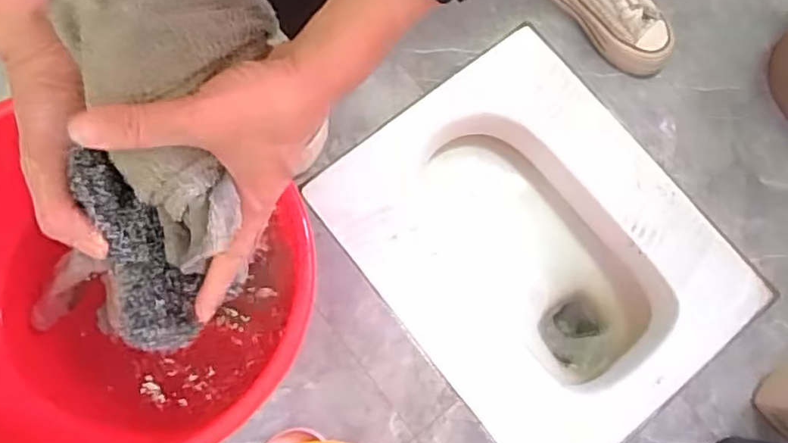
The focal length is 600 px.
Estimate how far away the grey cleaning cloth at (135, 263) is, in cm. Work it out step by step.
Opposite edges: (105, 153), (163, 352)
Actual span ≈ 10.5 cm
Apparent span = sqrt((163 - 105)^2 + (352 - 153)^2) = 207 px
Depth = focal length * actual span / apparent span = 600 * 10.5 / 207 = 30.4 cm
